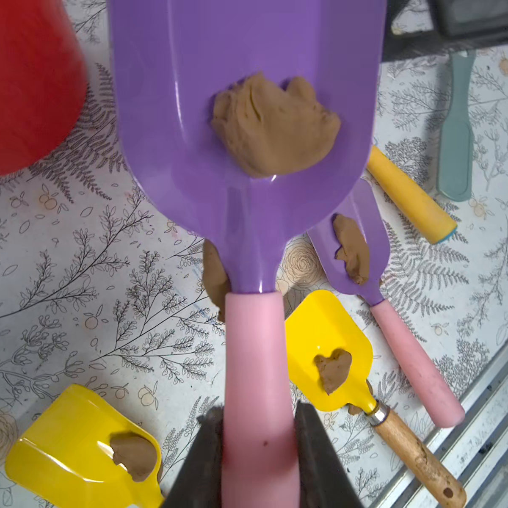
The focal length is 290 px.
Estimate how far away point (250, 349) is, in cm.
8.0
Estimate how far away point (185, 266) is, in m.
0.24
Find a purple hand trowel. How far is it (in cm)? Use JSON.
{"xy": [360, 207], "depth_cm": 25.4}
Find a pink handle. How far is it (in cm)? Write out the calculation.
Pixel: (258, 470)
Edges: (225, 400), (291, 400)
Apparent size = 291 - 225 = 66 px
True size ≈ 1.8 cm
Depth = focal length * true size / apparent size = 290 * 1.8 / 66 = 7.9 cm
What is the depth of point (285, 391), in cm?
8.1
